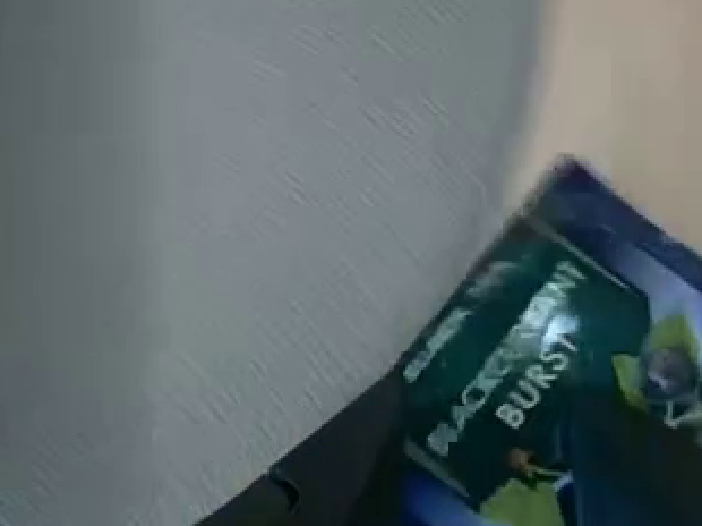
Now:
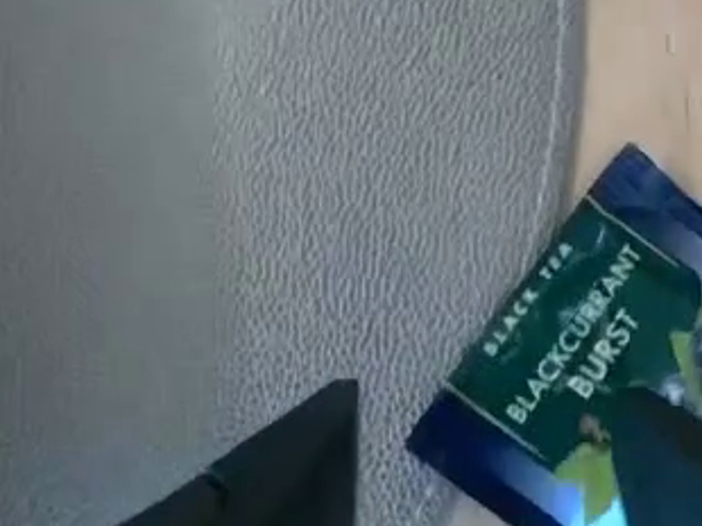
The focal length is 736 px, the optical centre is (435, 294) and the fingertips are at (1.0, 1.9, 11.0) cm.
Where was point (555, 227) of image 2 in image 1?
[486, 244]
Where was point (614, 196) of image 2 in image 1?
[551, 209]
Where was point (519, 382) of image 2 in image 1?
[441, 410]
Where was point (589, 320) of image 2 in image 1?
[521, 343]
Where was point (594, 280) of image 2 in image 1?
[528, 299]
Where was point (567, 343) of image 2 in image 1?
[495, 367]
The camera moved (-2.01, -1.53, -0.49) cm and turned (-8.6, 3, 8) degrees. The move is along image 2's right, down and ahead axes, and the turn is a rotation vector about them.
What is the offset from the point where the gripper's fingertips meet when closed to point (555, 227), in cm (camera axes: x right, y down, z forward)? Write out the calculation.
In image 1: (486, 244)
Lens distortion: small
Corrected for the turn = (486, 244) rotated by (8.6, -3, -8) degrees = (433, 127)
Disparity in x = 433 - 555 = -122 px
Pixels from centre = 433 - 435 = -2 px
Depth = (focal length * move right - pixels from centre * move ahead) / disparity = (736 * (-2.01) - (-2) * (-0.49)) / (-122) = (-1479.36 - 0.98) / (-122) = -1480.34 / (-122) = 12.1 cm
Right of the camera = (x - centre x) * depth / focal length = (555 - 435) * 12.1 / 736 = 2.0 cm
Down from the camera = (y - centre y) * depth / focal length = (227 - 294) * 12.1 / 736 = -1.1 cm
Offset = (right, down, depth) - fingertips = (2.0, -1.1, 12.1) - (1.0, 1.9, 11.0) = (1.0, -3.0, 1.1) cm
Between the fingers? no
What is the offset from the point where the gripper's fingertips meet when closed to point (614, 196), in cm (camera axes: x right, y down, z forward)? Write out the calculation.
In image 1: (551, 209)
Lens distortion: small
Corrected for the turn = (551, 209) rotated by (8.6, -3, -8) degrees = (494, 82)
Disparity in x = 494 - 614 = -120 px
Pixels from centre = 494 - 435 = 59 px
Depth = (focal length * move right - pixels from centre * move ahead) / disparity = (736 * (-2.01) - 59 * (-0.49)) / (-120) = (-1479.36 - (-28.91)) / (-120) = -1450.45 / (-120) = 12.1 cm
Right of the camera = (x - centre x) * depth / focal length = (614 - 435) * 12.1 / 736 = 2.9 cm
Down from the camera = (y - centre y) * depth / focal length = (196 - 294) * 12.1 / 736 = -1.6 cm
Offset = (right, down, depth) - fingertips = (2.9, -1.6, 12.1) - (1.0, 1.9, 11.0) = (1.9, -3.5, 1.1) cm
Between the fingers? no
